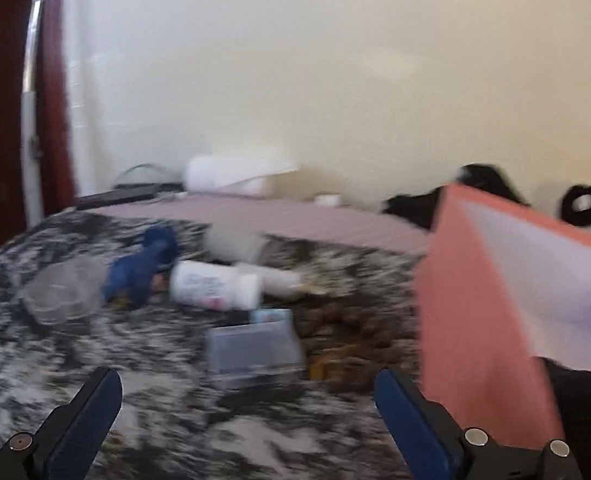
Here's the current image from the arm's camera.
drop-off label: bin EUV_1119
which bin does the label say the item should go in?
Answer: it should go in bin EUV_1119.
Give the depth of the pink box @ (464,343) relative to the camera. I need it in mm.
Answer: 188 millimetres
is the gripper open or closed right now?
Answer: open
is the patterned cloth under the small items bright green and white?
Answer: no, the patterned surface is black and grey-white, not green.
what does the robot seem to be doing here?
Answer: it looks like it's reaching with an open gripper to pick up one of the small items on the table.
